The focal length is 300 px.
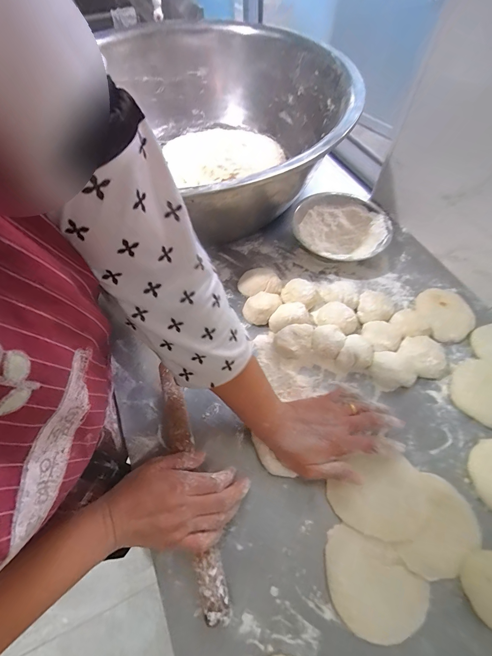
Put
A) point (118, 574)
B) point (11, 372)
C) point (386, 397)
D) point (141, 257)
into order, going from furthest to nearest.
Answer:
point (118, 574)
point (386, 397)
point (141, 257)
point (11, 372)

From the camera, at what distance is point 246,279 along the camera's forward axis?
1.656 feet

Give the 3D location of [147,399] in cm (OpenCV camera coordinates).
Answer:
(-14.1, 10.2, 42.6)

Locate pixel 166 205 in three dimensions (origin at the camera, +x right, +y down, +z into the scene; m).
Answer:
(-0.056, -0.086, 0.211)

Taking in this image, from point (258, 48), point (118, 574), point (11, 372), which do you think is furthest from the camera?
point (118, 574)

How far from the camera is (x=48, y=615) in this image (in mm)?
902

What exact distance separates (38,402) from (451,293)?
579mm

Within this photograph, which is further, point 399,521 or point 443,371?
point 443,371

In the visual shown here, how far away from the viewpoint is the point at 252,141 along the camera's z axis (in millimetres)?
713

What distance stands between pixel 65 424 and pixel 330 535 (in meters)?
0.31

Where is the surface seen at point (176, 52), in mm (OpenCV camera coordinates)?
(-175, -690, 748)

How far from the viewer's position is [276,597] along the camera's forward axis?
314 mm

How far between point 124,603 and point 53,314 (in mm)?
1175

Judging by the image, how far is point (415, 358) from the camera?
427 millimetres

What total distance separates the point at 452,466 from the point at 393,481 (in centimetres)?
8.6

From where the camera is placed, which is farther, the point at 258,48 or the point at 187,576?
the point at 258,48

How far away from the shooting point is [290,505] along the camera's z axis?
14.03 inches

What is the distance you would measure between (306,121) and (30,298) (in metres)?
0.71

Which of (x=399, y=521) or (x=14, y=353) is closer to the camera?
(x=14, y=353)

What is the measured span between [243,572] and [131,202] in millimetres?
377

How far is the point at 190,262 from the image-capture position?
0.24 meters

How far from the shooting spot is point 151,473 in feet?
1.07

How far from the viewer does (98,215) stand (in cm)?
17.6
